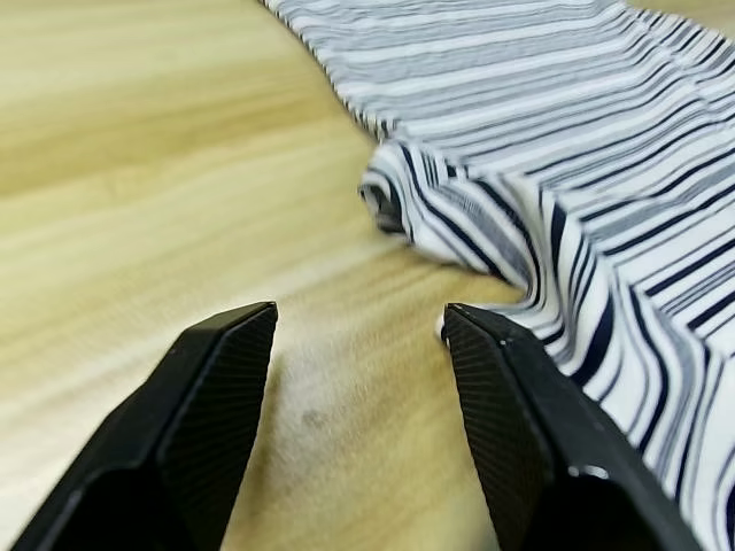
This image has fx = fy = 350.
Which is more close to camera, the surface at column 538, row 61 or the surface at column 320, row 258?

the surface at column 320, row 258

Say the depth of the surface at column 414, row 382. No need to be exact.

approx. 0.11 m

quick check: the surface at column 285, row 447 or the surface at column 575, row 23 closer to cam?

the surface at column 285, row 447

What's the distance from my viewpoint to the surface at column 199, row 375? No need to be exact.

approx. 0.06 m

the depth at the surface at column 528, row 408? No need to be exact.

approx. 0.06 m

